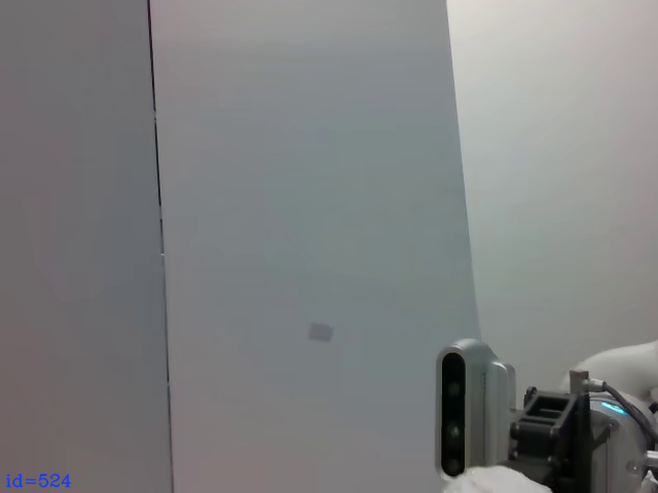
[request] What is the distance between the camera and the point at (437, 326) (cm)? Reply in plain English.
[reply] From the look of it, the point at (437, 326) is 81.1 centimetres from the camera.
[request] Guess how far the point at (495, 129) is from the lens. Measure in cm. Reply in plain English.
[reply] The estimated depth of the point at (495, 129) from the camera is 174.9 centimetres.
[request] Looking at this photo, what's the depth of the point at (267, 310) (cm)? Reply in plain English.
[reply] From the lens, the point at (267, 310) is about 82.5 centimetres away.
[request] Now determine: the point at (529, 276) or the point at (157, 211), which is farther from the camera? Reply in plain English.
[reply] Comparing how far the point at (529, 276) and the point at (157, 211) are from the camera, the farther is the point at (529, 276).
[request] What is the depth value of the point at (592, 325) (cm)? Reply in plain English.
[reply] The camera's distance to the point at (592, 325) comes out to 165.9 centimetres.
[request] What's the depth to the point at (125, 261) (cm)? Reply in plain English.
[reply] The point at (125, 261) sits 74.6 centimetres from the camera.
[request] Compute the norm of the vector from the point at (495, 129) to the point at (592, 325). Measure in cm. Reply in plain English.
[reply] The 3D distance between the point at (495, 129) and the point at (592, 325) comes to 58.7 centimetres.
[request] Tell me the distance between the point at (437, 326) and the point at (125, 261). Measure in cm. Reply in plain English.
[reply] The 3D distance between the point at (437, 326) and the point at (125, 261) comes to 39.6 centimetres.
